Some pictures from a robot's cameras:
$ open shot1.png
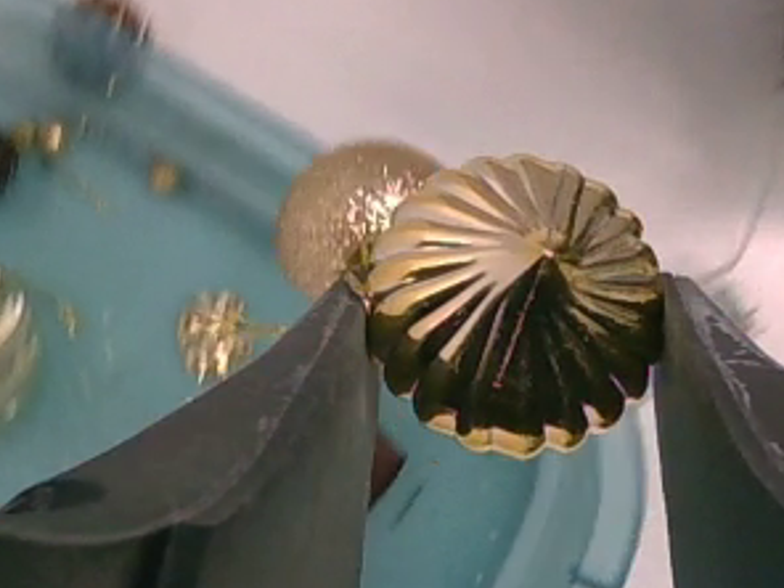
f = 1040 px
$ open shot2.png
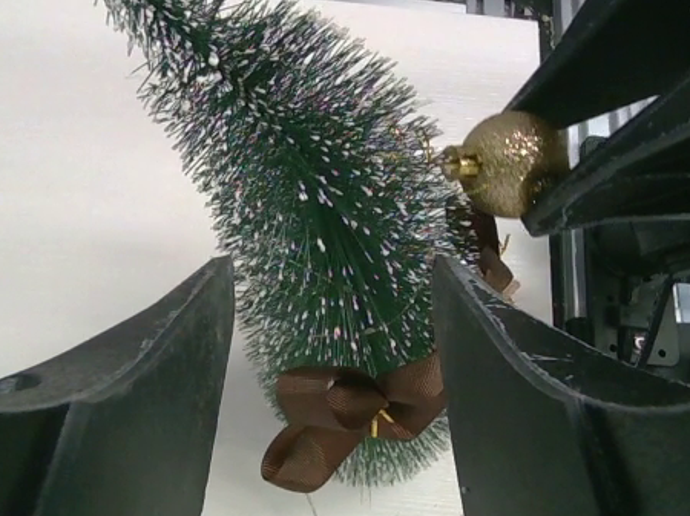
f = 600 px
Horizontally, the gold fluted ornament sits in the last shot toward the right.
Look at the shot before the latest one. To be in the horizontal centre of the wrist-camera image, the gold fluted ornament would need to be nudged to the left.
